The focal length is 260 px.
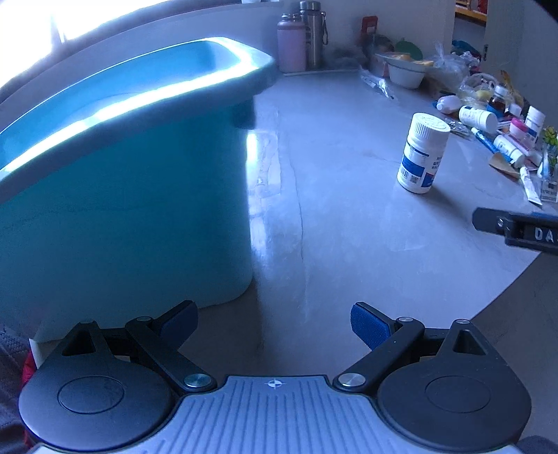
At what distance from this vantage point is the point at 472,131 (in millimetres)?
410

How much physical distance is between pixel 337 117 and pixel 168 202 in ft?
1.349

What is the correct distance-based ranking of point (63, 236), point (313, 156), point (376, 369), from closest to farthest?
point (376, 369), point (63, 236), point (313, 156)

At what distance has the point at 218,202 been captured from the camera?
4.91 inches

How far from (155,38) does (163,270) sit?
0.761m

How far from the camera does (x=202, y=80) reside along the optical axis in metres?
0.073

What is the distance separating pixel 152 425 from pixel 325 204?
267mm

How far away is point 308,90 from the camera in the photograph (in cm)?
53.4

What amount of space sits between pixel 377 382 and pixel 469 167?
429mm

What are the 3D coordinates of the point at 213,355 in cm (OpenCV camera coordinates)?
(-4.8, 8.7, 18.4)

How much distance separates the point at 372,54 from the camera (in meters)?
0.668

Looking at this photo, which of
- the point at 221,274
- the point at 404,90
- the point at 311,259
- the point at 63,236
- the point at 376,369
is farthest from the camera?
the point at 404,90

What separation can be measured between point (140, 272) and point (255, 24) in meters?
0.809

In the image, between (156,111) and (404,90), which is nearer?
(156,111)

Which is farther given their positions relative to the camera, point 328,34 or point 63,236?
point 328,34

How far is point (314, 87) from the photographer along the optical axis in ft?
1.796

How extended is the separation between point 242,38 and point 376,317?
83.4 cm

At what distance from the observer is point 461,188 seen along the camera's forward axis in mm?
298

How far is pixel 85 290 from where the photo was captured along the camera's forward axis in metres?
0.135

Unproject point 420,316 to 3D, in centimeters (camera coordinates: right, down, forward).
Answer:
(12.4, 6.3, 19.4)

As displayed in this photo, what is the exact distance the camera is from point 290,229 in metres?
0.261

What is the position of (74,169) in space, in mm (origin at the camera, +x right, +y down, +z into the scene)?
(-79, -28, 77)

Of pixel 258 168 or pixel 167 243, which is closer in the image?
pixel 167 243
